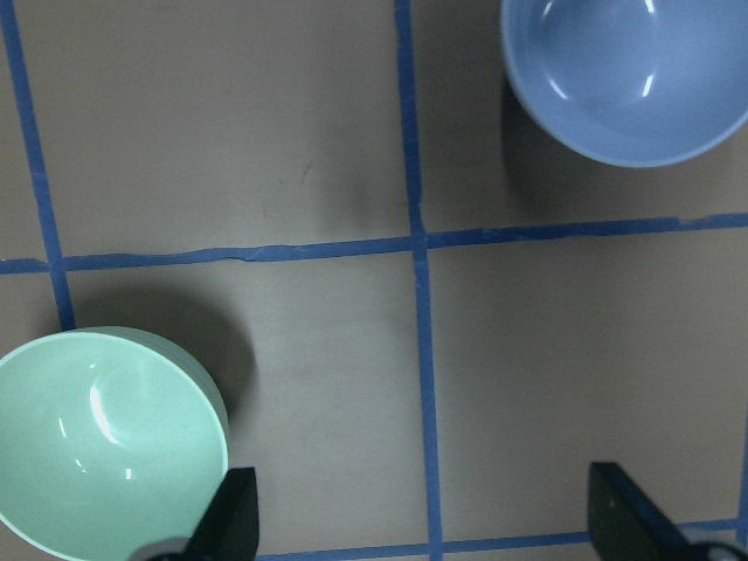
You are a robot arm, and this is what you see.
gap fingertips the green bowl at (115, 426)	286 mm
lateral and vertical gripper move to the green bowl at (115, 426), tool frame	193 mm left, 64 mm down
